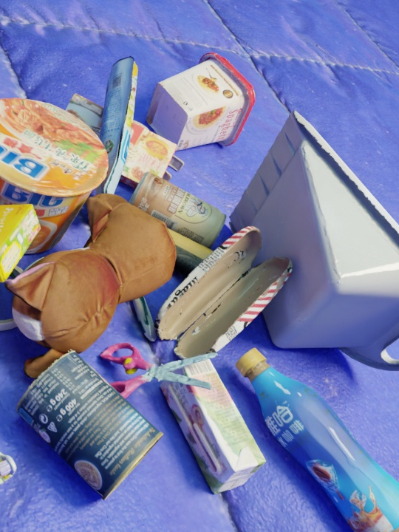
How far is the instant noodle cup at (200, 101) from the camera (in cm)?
99.7
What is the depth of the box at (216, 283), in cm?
73.0
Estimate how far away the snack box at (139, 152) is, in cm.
88.9
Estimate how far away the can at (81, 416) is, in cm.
59.2
